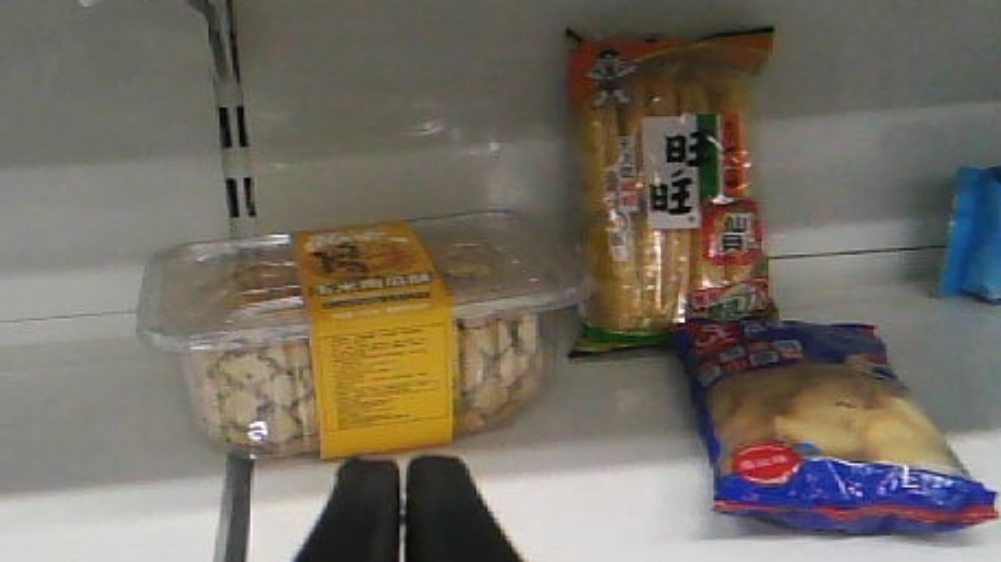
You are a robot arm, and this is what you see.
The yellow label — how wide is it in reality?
7.2 centimeters

